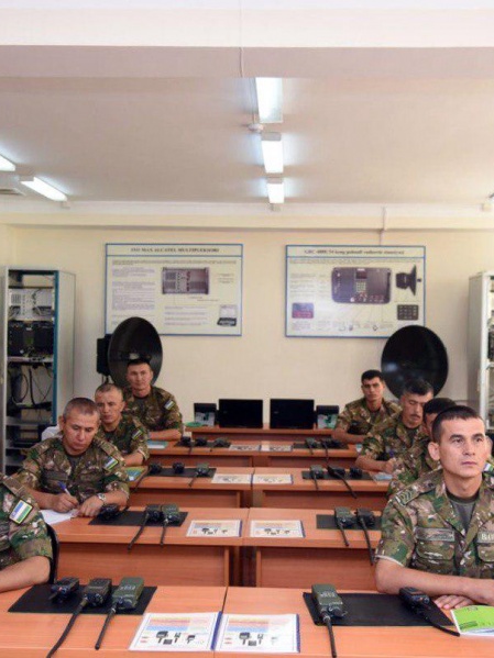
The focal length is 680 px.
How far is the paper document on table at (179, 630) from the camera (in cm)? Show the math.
Opposite edges: (135, 632), (215, 632)
Actual size: about 23.6 cm
Size in pixels = 215 - 135 = 80 px
Depth = focal length * actual size / size in pixels = 680 * 23.6 / 80 = 200.6 cm
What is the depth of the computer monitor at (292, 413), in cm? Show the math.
Opposite edges: (269, 413), (315, 414)
Actual size: about 42.0 cm
Size in pixels = sqrt((315 - 269)^2 + (414 - 413)^2) = 46 px
Depth = focal length * actual size / size in pixels = 680 * 42.0 / 46 = 620.9 cm
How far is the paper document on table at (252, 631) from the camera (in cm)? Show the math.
Opposite edges: (217, 633), (299, 633)
Actual size: about 24.2 cm
Size in pixels = 299 - 217 = 82 px
Depth = focal length * actual size / size in pixels = 680 * 24.2 / 82 = 200.7 cm
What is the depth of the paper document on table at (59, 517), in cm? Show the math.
Opposite edges: (41, 513), (77, 515)
Actual size: about 17.2 cm
Size in pixels = sqrt((77 - 41)^2 + (515 - 513)^2) = 36 px
Depth = focal length * actual size / size in pixels = 680 * 17.2 / 36 = 324.9 cm
